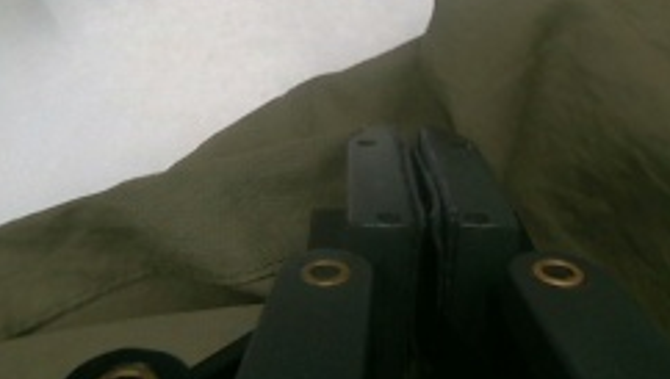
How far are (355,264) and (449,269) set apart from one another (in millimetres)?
15

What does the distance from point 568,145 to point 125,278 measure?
4.08 inches

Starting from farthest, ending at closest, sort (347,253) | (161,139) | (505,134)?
(161,139)
(505,134)
(347,253)

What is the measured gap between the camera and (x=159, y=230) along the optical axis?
0.468ft

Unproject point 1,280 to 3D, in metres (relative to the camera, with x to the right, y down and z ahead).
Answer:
(-0.083, 0.023, 0.153)

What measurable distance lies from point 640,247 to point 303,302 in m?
0.068

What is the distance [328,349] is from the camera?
61 millimetres

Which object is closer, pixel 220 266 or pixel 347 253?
pixel 347 253

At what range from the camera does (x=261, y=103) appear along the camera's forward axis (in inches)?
7.06

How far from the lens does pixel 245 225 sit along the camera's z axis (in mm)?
139

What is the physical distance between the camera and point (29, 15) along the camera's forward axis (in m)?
0.207

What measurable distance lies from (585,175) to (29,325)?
0.424 ft

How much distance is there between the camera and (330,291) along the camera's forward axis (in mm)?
70

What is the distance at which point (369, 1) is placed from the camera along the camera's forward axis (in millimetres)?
188

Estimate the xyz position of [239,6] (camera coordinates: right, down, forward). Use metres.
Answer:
(-0.031, -0.059, 0.194)

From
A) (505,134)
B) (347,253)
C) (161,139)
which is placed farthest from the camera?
(161,139)

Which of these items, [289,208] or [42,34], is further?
[42,34]

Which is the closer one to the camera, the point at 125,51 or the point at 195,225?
the point at 195,225

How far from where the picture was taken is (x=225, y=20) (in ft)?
0.634

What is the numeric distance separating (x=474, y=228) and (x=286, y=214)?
0.067 metres

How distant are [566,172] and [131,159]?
0.122 meters

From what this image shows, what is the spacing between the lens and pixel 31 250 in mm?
155

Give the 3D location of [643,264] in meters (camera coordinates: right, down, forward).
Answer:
(0.054, 0.013, 0.104)
